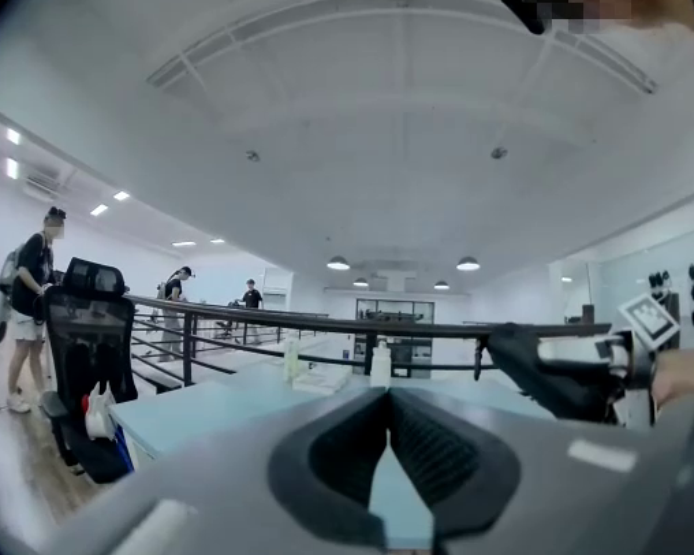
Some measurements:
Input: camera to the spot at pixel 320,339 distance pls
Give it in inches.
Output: It's about 304 inches away.
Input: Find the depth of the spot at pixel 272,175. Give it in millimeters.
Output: Its depth is about 3714 millimeters.
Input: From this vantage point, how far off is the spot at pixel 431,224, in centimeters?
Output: Close to 466 centimeters.
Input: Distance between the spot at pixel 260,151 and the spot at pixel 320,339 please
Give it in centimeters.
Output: They're about 645 centimeters apart.
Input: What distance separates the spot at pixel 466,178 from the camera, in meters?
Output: 3.02 meters, roughly.
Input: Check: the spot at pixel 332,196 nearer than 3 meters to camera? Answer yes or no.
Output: no
